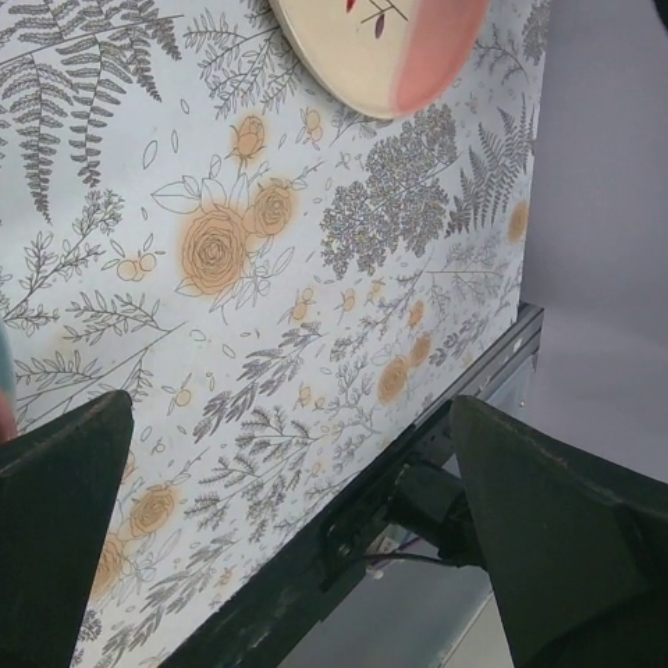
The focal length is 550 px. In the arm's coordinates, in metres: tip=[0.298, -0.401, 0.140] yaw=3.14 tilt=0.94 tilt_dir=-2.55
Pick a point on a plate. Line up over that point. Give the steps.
Plate: at (384, 56)
Where the gripper would land: (73, 306)
Error right in the image ≈ 0.188 m
Error up in the image ≈ 0.101 m
Image right, in the arm's axes = (cos(yaw), sin(yaw)) = (cos(3.14), sin(3.14)) = (-1.000, 0.002)
Image up, in the arm's axes = (-sin(yaw), cos(yaw)) = (-0.002, -1.000)
Move = error right × image right + error up × image up = 0.188 × (-1.000, 0.002) + 0.101 × (-0.002, -1.000) = (-0.188, -0.101) m
Goal = tip + move = (0.298, -0.401) + (-0.188, -0.101) = (0.110, -0.502) m
Length of the move = √((-0.188)² + (-0.101)²) = 0.213 m
Lined up to begin with (within 0.02 m)? 0.213 ≥ 0.02, so no
